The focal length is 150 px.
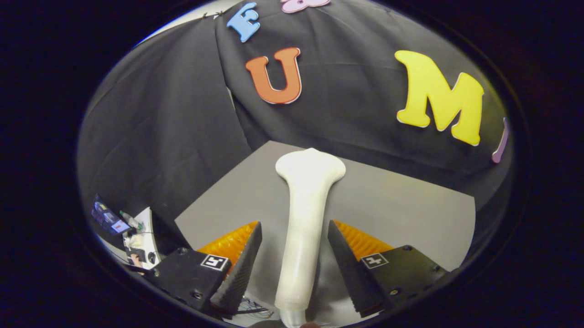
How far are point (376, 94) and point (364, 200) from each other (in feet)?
1.186

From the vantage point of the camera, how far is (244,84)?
50.3 centimetres

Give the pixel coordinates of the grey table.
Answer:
(401, 205)

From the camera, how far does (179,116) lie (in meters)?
0.422

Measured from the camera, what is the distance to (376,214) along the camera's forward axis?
0.156m

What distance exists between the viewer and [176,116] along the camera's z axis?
0.409 metres

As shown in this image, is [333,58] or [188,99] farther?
[188,99]

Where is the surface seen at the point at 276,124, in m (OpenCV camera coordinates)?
(-0.083, -0.200, 0.591)

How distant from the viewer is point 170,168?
0.463 meters

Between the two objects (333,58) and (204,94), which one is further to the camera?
(204,94)

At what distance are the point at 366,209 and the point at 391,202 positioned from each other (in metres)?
0.041

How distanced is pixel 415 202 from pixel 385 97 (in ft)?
1.141

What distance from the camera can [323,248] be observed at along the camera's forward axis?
131 millimetres

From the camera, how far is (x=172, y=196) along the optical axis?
489mm

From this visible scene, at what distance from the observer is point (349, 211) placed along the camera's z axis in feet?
0.544

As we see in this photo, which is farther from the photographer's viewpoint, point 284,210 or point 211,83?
point 211,83

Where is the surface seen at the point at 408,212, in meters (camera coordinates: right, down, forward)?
(0.151, 0.072, 0.144)

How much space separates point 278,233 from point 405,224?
0.529ft

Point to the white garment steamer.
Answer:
[305, 218]
